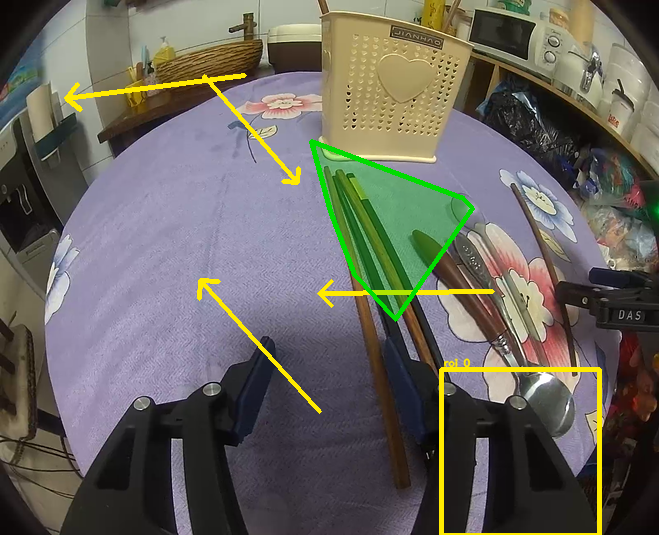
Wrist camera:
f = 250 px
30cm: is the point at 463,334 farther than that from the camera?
No.
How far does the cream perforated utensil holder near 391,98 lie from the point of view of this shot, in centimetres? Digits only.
18.8
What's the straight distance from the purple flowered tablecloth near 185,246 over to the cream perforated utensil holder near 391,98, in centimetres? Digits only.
21.9
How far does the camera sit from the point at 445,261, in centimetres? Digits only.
15.3
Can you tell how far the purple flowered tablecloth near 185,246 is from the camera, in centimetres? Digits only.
16.2
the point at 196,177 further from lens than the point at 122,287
Yes.
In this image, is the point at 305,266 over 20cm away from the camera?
No.
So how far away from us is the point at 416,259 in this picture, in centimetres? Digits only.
16.8
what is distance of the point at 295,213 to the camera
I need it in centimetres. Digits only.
18.6
